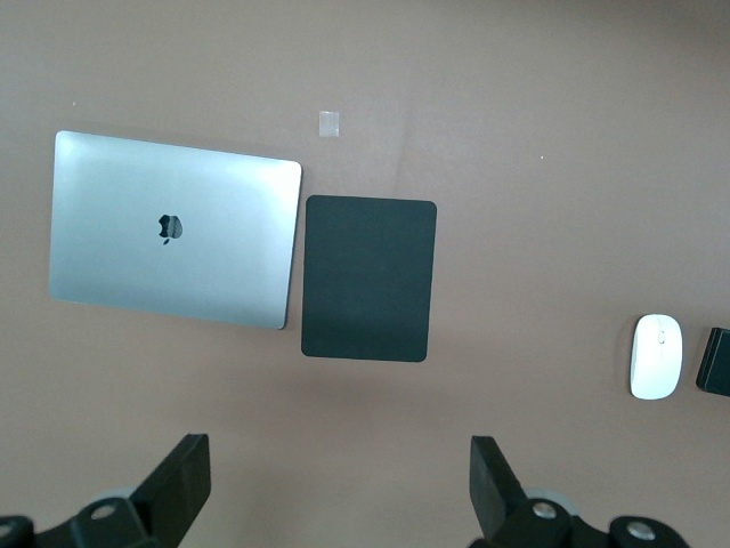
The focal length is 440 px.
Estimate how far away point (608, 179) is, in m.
0.55
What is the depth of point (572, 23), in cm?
52.3
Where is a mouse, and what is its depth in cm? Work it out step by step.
Location: (657, 337)
Opposite edges: (656, 314), (656, 399)
Apparent span = 399 - 314 = 85 px
Real span ≈ 11.1 cm
Depth = focal length · real span / apparent span = 440 · 11.1 / 85 = 57.5 cm
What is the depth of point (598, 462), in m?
0.59
